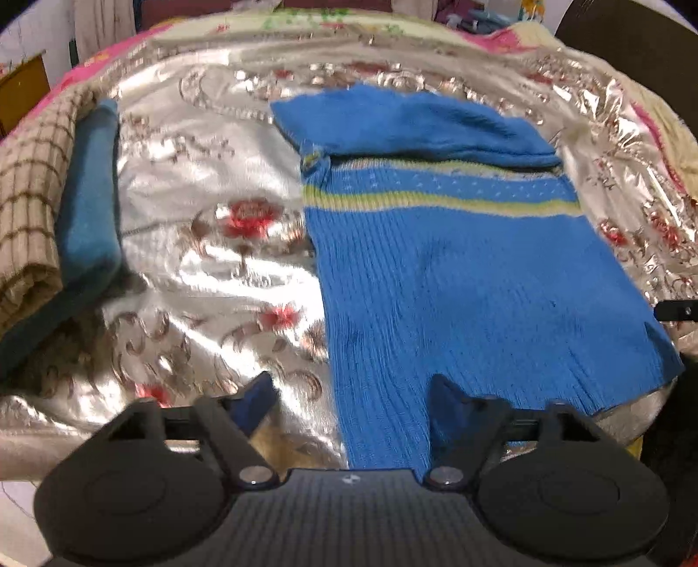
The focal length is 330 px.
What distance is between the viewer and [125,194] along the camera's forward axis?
0.235m

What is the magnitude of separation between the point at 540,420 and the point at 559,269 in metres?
0.210

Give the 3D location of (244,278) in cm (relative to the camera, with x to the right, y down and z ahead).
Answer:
(-6.9, -1.6, 20.4)

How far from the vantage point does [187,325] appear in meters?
0.178

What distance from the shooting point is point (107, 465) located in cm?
5.0

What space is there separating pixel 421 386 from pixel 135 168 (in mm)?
325

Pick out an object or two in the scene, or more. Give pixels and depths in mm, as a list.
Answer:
- shiny floral bedspread [196,271]: 202 mm
- blue knit sweater [458,279]: 213 mm

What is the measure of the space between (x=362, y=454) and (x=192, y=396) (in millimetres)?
101

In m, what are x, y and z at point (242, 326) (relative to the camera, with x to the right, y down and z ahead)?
(-0.064, 0.014, 0.185)

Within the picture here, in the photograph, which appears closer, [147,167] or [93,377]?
[93,377]

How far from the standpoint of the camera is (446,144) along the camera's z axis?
1.001 feet

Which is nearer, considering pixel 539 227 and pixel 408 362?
pixel 408 362

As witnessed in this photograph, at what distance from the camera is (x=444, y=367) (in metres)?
0.185

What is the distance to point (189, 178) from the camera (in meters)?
0.255

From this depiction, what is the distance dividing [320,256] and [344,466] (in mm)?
129

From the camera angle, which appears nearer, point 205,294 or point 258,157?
point 205,294

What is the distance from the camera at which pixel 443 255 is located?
22.4 centimetres

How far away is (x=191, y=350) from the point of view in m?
0.171
